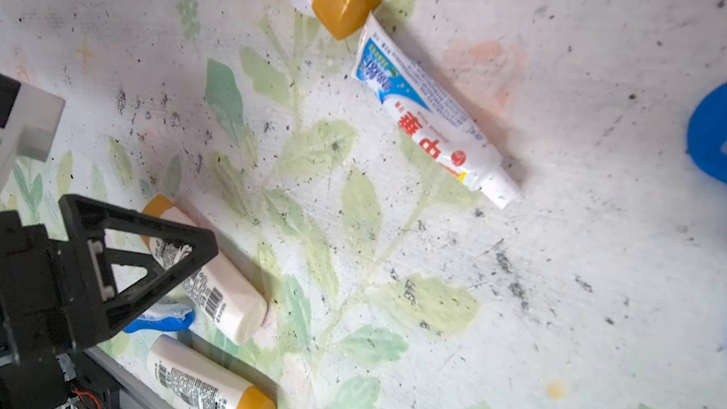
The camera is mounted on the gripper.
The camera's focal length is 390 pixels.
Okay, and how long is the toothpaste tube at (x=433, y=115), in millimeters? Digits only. 98
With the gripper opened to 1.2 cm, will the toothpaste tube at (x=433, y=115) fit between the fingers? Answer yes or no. no
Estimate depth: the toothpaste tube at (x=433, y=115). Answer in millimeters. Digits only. 176
